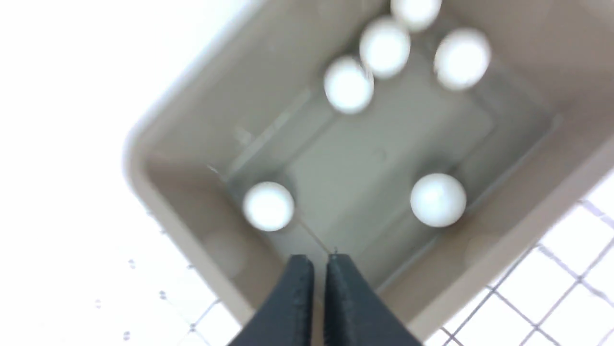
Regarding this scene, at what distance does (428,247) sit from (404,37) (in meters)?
0.146

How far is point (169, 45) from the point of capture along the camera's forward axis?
338mm

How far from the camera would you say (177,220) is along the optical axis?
0.252 meters

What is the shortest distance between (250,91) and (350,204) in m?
0.109

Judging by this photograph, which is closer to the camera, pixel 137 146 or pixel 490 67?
pixel 137 146

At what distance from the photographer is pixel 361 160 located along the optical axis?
1.057 ft

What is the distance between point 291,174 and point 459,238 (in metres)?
0.128

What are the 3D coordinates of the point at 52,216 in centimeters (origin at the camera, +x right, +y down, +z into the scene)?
(-18.6, 2.8, 31.5)

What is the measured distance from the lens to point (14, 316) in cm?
33.1

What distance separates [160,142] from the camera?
261 mm

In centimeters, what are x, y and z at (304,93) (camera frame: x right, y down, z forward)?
(-0.4, -6.5, 33.3)

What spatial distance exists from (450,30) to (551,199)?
152 mm

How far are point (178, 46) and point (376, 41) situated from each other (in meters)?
0.157

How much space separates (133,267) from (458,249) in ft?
0.814

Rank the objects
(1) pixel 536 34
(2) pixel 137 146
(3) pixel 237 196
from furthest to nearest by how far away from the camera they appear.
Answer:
1. (3) pixel 237 196
2. (1) pixel 536 34
3. (2) pixel 137 146

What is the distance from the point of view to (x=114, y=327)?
34.7 cm

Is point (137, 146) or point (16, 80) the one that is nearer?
point (137, 146)

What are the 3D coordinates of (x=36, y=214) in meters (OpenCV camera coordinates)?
(-0.191, 0.025, 0.305)

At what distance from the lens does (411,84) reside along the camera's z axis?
32.0cm

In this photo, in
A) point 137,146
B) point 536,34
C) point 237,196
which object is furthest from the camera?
point 237,196

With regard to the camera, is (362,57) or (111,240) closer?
(362,57)

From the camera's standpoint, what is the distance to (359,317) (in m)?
0.082

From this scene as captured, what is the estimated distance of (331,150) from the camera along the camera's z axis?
0.326m
